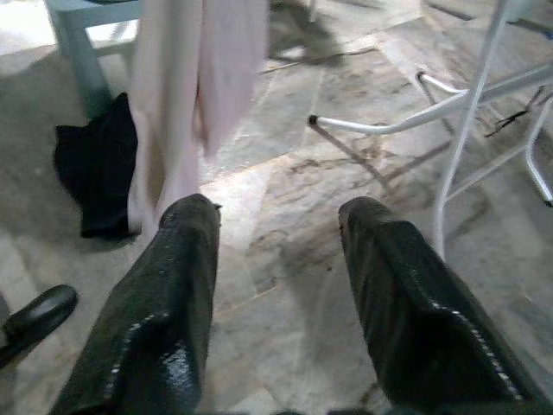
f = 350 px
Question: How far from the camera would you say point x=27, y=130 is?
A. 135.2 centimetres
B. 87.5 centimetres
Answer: B

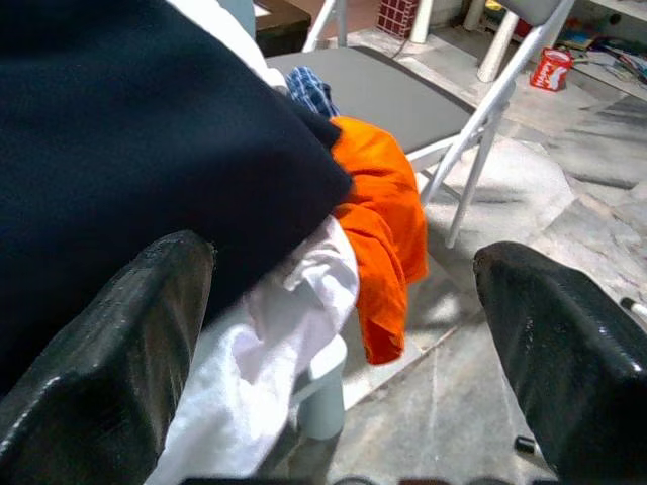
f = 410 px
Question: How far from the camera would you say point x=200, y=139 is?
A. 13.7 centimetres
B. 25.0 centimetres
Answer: A

